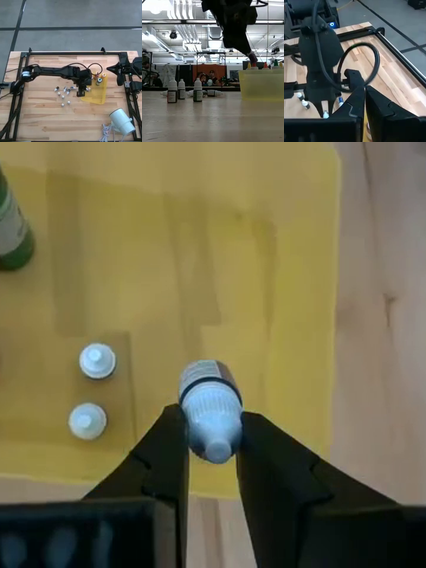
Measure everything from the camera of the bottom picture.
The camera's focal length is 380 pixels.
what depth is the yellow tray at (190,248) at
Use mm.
247
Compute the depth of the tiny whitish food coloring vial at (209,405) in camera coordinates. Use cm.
10.1
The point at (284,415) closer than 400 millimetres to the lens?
Yes.
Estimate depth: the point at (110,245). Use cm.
23.5
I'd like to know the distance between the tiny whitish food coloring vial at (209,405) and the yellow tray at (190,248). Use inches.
6.6
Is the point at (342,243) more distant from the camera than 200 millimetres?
Yes.
